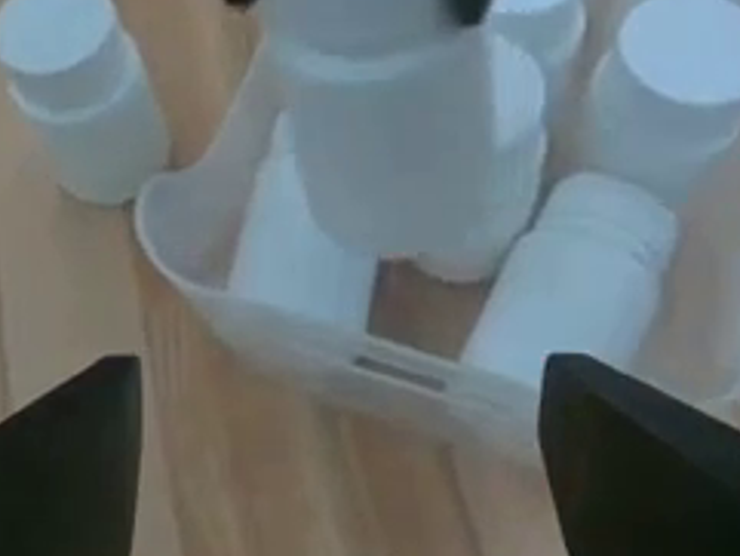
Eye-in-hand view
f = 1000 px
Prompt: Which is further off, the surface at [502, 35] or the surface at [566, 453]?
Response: surface at [502, 35]

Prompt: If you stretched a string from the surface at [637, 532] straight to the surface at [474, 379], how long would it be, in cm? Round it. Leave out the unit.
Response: 16

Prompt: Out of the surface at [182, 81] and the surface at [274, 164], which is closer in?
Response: surface at [274, 164]

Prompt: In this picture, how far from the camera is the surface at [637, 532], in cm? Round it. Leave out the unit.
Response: 9

